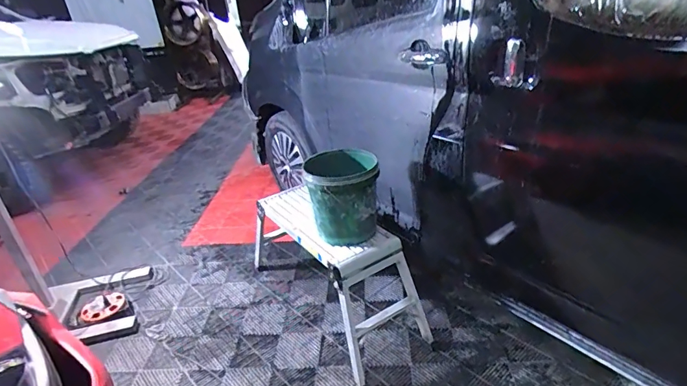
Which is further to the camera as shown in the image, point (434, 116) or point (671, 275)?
point (671, 275)

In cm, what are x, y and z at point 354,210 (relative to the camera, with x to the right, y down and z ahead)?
(4.1, 6.8, 165.1)

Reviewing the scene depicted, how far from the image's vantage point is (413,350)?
74.33 inches

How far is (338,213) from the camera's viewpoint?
166.2 cm

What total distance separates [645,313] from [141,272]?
2.696 meters

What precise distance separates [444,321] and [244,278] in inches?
44.54

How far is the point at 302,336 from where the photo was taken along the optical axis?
2.030 meters

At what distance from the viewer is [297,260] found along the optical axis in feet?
8.349

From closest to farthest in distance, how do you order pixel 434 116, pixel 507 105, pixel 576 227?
pixel 507 105
pixel 434 116
pixel 576 227

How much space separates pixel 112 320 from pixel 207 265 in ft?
1.931

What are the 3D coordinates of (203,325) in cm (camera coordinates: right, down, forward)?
(-70.4, 66.5, 217.6)

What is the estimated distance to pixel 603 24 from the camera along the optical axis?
3.607ft

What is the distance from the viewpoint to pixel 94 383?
4.466 ft

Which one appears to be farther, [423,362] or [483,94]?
[423,362]

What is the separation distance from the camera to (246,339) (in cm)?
204.8

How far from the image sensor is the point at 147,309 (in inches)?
91.82

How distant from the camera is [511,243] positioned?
212.1 cm

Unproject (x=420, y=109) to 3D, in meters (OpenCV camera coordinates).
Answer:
(0.312, -0.338, 1.762)

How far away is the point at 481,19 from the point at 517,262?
49.00 inches

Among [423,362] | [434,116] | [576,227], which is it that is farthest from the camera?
[576,227]

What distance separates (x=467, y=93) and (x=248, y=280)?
5.146 ft

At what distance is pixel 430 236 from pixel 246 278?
1074 millimetres

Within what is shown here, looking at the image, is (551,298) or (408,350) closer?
(408,350)
